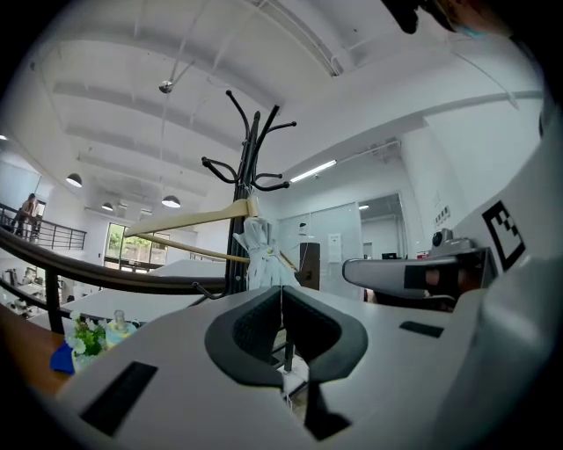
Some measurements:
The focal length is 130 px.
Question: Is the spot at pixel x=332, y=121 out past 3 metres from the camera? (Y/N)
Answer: N

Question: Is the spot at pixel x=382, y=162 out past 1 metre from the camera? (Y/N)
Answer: Y

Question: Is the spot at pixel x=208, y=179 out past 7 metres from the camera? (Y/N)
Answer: N

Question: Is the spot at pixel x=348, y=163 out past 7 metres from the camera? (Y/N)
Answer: N

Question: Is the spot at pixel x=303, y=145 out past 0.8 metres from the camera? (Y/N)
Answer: Y

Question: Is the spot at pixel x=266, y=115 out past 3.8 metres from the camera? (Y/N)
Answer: N

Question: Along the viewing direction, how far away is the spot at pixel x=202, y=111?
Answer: About 1.93 metres

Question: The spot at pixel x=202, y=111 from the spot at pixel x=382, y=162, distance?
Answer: About 3.88 metres

